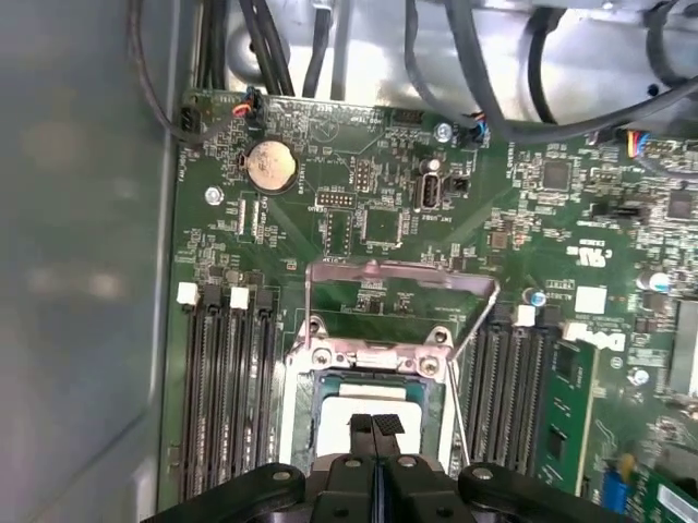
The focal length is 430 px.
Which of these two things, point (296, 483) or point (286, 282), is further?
point (286, 282)

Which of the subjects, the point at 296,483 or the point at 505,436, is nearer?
the point at 296,483

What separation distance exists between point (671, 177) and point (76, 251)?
226 mm

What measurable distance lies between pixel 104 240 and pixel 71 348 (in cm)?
3.4

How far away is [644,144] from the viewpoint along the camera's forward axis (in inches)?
7.45

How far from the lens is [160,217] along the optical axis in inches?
6.99

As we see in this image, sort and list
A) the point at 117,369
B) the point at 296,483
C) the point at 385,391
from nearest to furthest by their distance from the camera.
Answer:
the point at 296,483 < the point at 117,369 < the point at 385,391

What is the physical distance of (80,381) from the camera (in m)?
0.13

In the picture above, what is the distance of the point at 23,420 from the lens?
0.342 ft

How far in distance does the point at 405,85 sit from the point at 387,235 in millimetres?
71

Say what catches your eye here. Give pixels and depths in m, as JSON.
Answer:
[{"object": "socket", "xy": [297, 414], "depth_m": 0.191}]

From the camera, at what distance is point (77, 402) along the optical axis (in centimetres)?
12.7

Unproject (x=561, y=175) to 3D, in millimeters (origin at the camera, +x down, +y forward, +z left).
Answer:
(-40, 189, -94)

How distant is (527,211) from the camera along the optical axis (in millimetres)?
189

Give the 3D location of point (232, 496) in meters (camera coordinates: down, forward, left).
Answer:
(0.051, 0.095, 0.025)

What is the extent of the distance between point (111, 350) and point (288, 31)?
15.5 cm

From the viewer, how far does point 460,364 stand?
0.19 metres

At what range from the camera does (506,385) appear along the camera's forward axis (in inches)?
7.54
